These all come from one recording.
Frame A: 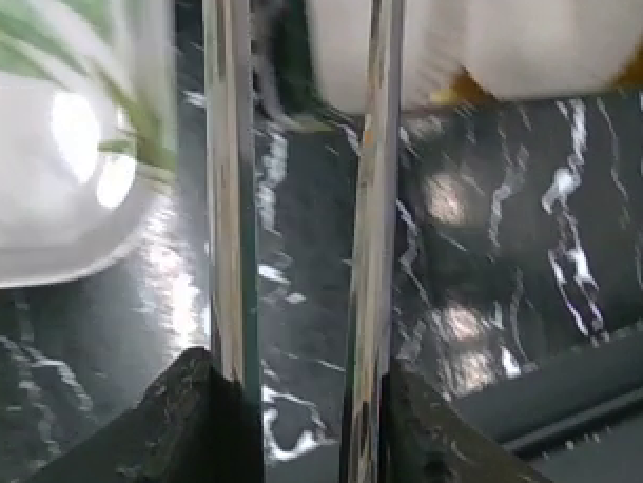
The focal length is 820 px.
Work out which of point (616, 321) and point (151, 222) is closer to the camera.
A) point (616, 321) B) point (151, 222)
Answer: B
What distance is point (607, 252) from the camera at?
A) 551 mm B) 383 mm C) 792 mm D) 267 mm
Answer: B
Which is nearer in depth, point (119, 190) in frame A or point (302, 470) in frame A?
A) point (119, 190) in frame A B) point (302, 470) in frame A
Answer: A
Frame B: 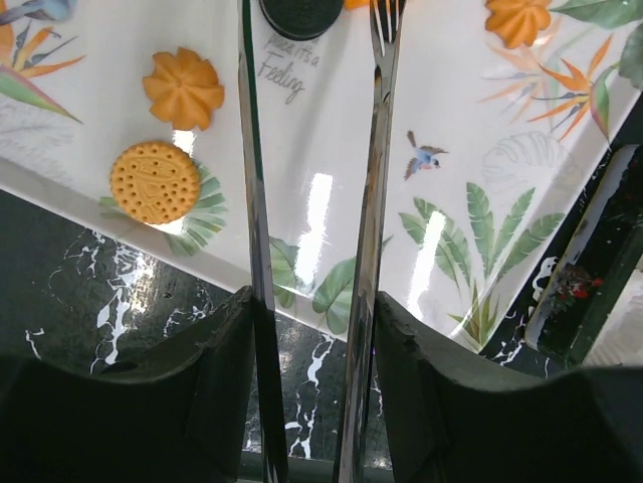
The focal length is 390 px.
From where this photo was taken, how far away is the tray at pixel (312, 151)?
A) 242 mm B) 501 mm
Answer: A
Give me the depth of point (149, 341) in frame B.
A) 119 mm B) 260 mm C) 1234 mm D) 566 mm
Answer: B
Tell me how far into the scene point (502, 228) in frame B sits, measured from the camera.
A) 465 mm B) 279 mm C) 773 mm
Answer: B
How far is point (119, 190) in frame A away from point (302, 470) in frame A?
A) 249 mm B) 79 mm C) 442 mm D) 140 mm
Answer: D
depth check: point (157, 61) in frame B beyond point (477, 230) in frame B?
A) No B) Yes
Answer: A
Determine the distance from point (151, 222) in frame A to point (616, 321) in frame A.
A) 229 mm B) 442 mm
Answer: A
